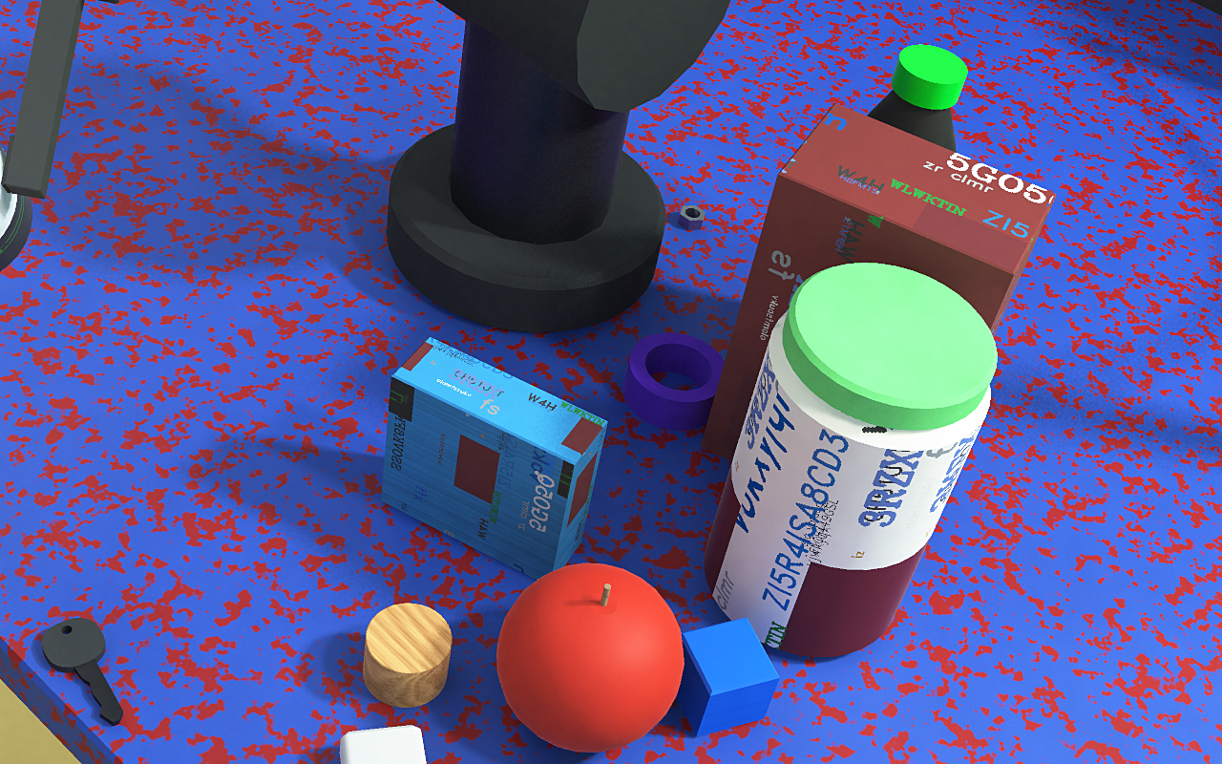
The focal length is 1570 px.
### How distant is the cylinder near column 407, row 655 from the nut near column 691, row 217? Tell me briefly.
0.347 m

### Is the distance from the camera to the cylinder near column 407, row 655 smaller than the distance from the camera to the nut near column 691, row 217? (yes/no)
yes

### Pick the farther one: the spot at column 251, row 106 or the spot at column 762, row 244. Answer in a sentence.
That's the spot at column 251, row 106.

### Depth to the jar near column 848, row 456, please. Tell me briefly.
0.568 m from the camera.

